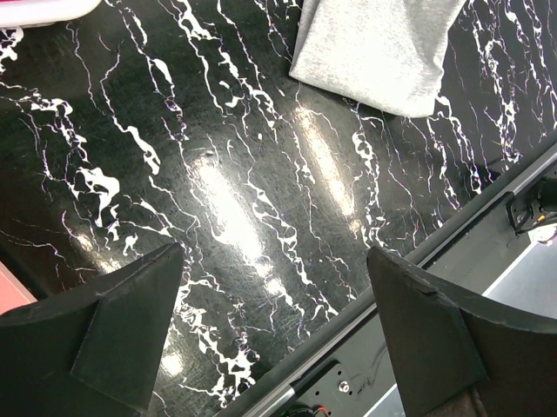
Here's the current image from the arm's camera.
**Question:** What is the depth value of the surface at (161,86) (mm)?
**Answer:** 343 mm.

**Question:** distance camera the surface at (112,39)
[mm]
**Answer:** 321 mm.

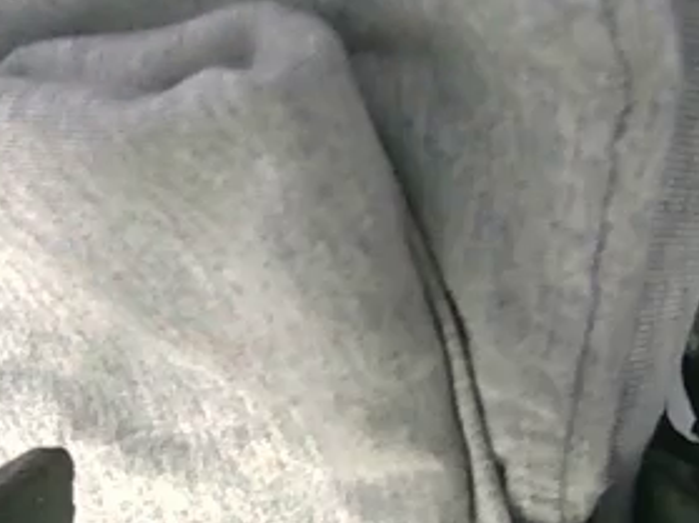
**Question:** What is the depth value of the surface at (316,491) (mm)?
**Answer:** 146 mm.

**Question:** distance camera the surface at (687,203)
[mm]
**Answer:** 111 mm.

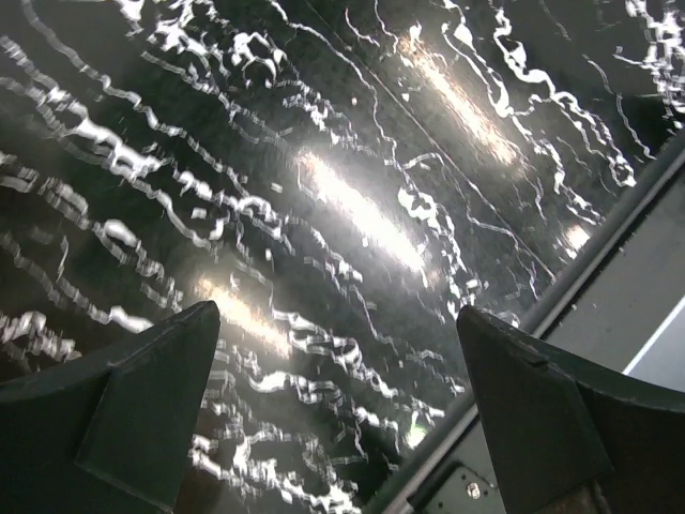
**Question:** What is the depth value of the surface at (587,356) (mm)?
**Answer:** 483 mm.

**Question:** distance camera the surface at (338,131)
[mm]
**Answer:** 369 mm.

